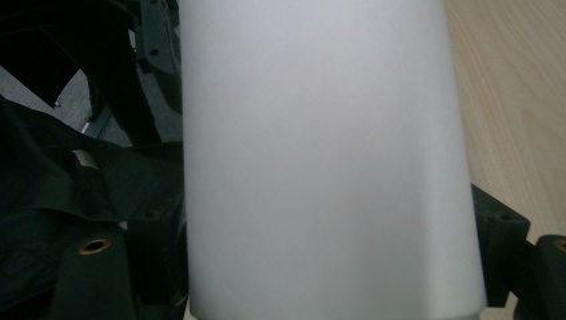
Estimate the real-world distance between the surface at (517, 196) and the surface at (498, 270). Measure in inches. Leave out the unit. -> 6.4
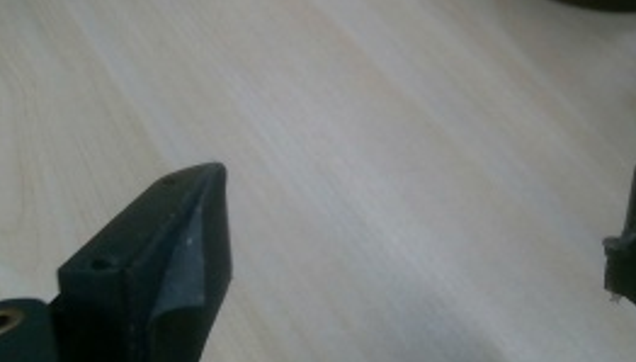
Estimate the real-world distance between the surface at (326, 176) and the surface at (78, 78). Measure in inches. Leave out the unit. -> 3.9
